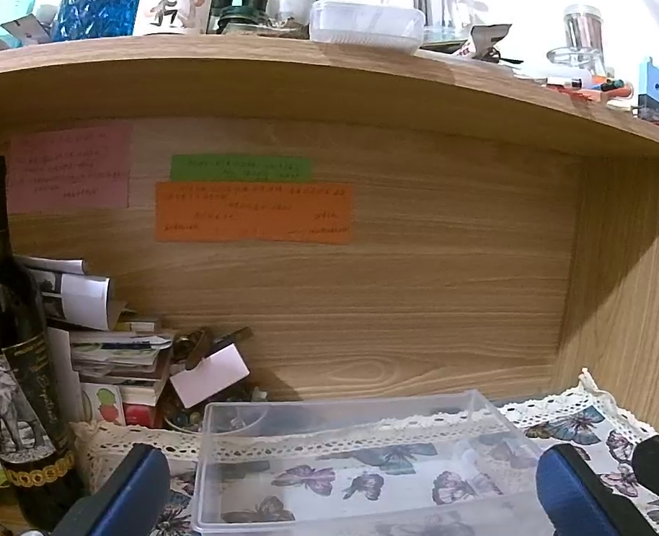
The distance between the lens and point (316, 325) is 49.0cm.
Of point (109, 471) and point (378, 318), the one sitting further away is point (378, 318).
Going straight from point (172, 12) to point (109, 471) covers 36.4cm.
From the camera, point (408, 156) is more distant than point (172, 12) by 24.2cm.
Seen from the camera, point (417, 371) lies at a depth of 52.6cm.
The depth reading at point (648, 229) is 40.8cm.
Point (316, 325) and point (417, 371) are 14.2cm apart.
